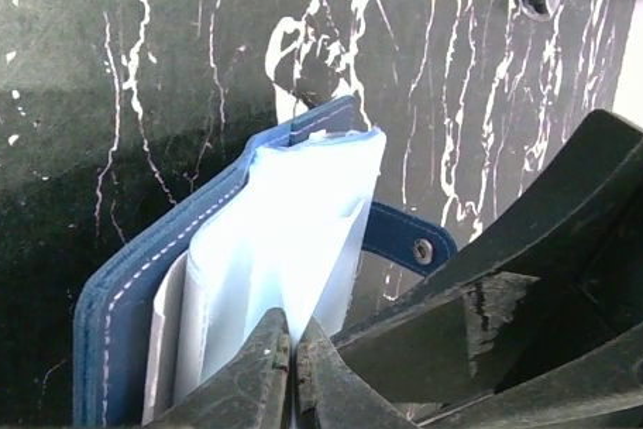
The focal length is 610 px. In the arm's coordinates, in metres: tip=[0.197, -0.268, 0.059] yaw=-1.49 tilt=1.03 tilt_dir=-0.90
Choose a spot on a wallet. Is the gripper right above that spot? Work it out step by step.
Wallet: at (405, 240)
Spot straight below the gripper: (164, 281)
Gap right in the picture ≈ 0.081 m
Gap up in the picture ≈ -0.005 m, after correcting for the viewing angle (in raw pixels, the point is above the landing spot)
Picture right, in the arm's axes = (cos(yaw), sin(yaw)) = (cos(-1.49), sin(-1.49)) = (0.081, -0.997)
Picture up, in the arm's axes = (-sin(yaw), cos(yaw)) = (0.997, 0.081)
Move = gap right × picture right + gap up × picture up = 0.081 × (0.081, -0.997) + (-0.005) × (0.997, 0.081) = (0.002, -0.081) m
Goal = tip + move = (0.197, -0.268) + (0.002, -0.081) = (0.199, -0.349) m
Length of the move = √(0.002² + (-0.081)²) = 0.081 m
Lined up (within 0.02 m)? 0.081 ≥ 0.02, so no
